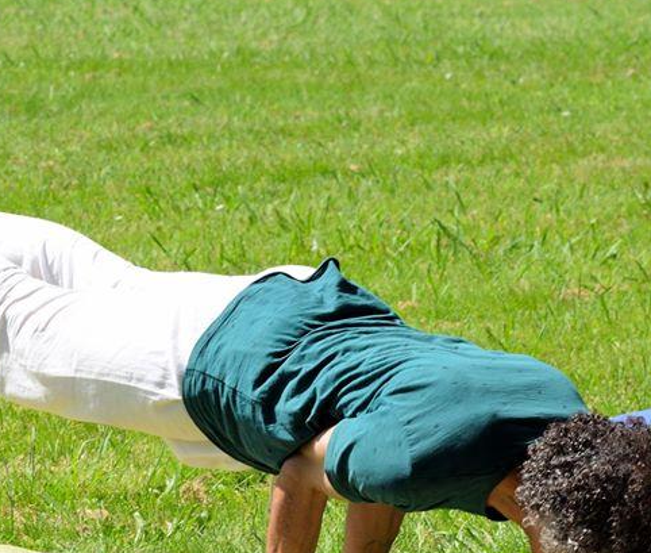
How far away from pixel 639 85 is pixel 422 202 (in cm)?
629

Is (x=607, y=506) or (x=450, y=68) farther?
(x=450, y=68)

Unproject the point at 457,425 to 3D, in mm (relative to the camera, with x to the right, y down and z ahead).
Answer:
(239, 270, 7111)

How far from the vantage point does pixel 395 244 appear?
628 inches

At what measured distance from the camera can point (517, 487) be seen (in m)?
7.08

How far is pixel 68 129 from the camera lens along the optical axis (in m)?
20.7

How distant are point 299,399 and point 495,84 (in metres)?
16.1

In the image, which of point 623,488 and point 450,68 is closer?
point 623,488

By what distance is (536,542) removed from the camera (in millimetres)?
6984

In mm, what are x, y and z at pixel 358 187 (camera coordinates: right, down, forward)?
(153, -411, 18072)

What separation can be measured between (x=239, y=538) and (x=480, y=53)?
16.0 metres

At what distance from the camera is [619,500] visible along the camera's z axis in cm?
679

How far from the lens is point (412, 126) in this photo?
21.3 m

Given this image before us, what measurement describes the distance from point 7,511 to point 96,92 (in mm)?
12480

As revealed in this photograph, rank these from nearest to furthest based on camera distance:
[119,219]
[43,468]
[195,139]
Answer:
[43,468], [119,219], [195,139]

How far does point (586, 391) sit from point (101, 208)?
4.99 meters

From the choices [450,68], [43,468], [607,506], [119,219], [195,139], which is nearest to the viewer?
[607,506]

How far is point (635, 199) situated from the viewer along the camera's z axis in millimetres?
17623

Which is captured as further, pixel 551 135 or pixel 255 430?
pixel 551 135

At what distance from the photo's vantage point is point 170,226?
53.9 feet

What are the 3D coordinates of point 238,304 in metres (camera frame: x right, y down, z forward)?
(-0.19, 0.06, 8.44)

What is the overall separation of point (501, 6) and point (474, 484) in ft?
76.3

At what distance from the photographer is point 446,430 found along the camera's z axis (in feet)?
23.3
